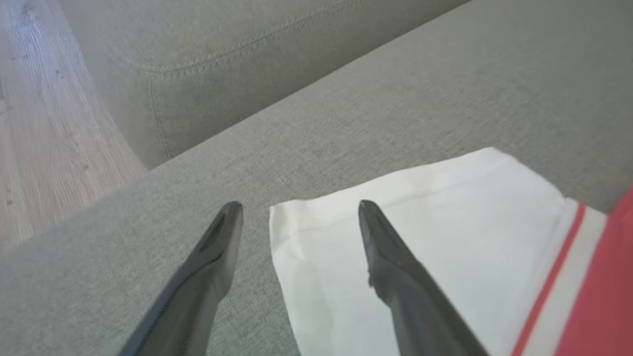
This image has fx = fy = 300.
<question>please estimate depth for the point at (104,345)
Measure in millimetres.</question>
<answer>122 millimetres.</answer>
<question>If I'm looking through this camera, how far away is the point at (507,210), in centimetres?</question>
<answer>15.1 centimetres.</answer>
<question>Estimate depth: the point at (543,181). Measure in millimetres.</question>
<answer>164 millimetres.</answer>
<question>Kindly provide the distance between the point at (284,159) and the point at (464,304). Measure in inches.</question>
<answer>4.6 inches.</answer>
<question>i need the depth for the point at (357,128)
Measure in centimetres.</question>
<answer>19.4 centimetres.</answer>
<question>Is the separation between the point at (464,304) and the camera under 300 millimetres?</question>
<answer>Yes.</answer>
